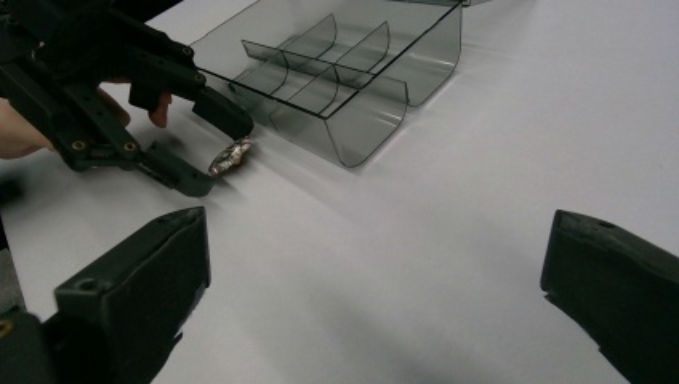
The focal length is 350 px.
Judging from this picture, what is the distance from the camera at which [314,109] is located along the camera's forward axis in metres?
0.25

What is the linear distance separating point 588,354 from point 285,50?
257 millimetres

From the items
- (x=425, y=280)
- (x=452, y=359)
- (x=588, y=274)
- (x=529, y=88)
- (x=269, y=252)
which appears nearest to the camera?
(x=588, y=274)

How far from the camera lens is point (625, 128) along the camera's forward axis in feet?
0.57

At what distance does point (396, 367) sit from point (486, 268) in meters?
0.06

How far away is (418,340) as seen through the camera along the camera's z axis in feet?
0.45

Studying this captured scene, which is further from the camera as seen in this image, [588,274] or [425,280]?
[425,280]

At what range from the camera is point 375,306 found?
0.494 ft

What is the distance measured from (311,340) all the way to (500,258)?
88 millimetres

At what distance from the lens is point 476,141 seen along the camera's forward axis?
0.20m

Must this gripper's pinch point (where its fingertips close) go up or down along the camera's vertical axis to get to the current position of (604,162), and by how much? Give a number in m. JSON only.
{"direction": "up", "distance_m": 0.021}

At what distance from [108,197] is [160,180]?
88mm

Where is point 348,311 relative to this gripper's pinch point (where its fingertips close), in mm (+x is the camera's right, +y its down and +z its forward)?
(-5, 46, 40)

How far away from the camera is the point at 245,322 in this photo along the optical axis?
163 mm

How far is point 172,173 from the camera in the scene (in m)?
0.20

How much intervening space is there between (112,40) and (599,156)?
0.28 metres

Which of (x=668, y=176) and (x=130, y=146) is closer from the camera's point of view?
(x=668, y=176)

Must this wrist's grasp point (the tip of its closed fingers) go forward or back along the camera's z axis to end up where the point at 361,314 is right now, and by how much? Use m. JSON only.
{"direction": "forward", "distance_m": 0.038}

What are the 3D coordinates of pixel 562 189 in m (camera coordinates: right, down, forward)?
(0.105, -0.001, 0.162)

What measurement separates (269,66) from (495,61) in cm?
17.8

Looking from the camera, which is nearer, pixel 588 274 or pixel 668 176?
pixel 588 274

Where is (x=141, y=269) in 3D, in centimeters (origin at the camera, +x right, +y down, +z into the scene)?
(-3.5, 1.4, 6.1)

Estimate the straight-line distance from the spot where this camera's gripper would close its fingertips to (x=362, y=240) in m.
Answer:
0.06

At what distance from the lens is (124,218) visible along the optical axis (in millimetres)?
236

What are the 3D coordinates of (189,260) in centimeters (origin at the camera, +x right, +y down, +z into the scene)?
(-3.2, 1.5, 7.5)

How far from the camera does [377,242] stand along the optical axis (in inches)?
6.73

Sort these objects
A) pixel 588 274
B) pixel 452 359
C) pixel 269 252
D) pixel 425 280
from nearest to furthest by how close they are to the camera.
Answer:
pixel 588 274
pixel 452 359
pixel 425 280
pixel 269 252
